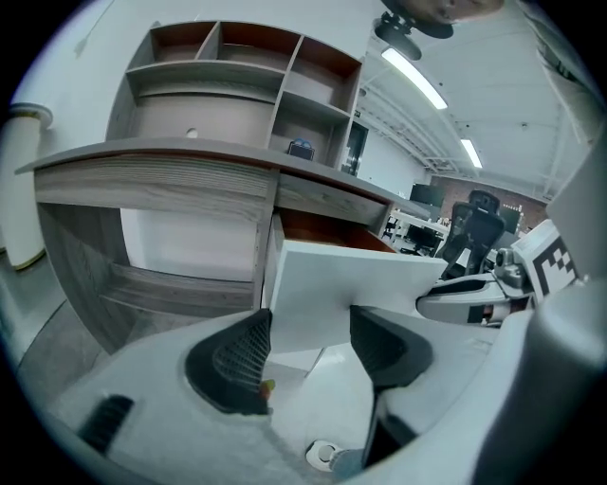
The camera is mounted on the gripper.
the spot at (189, 282) depth value ... 0.413m
the spot at (367, 353) camera range ... 0.066m
the spot at (366, 178) depth (from camera) ... 3.349m
foreground pick, the spot at (353, 298) vs the spot at (411, 135) ... the spot at (353, 298)
camera-nearest of the spot at (245, 134) and the spot at (340, 243) ... the spot at (340, 243)
spatial distance the spot at (411, 135) to the spot at (245, 134) ... 4.072m
